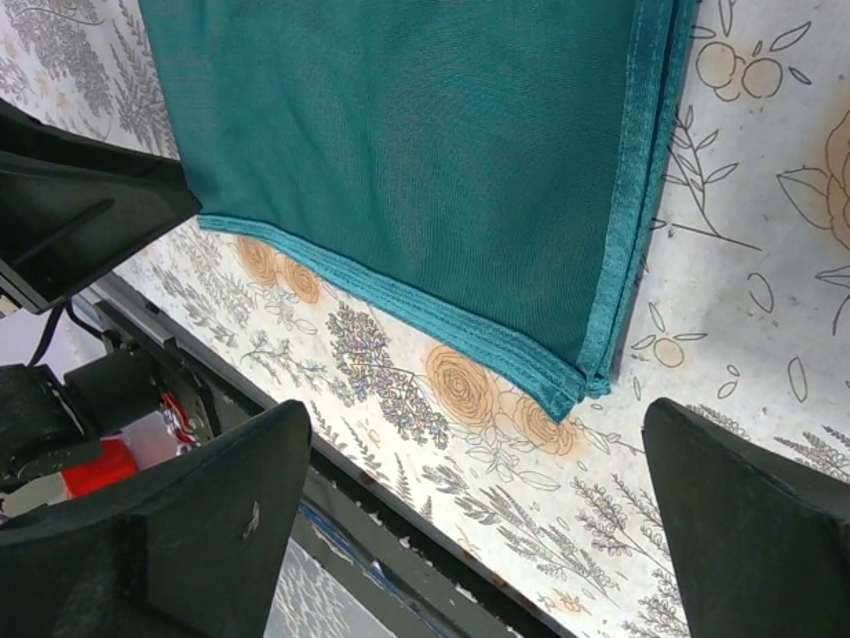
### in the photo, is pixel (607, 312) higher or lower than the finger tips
higher

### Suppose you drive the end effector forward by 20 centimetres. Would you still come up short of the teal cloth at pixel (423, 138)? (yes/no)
no

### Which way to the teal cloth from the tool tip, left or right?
left

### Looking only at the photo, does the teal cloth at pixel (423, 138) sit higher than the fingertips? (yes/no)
yes

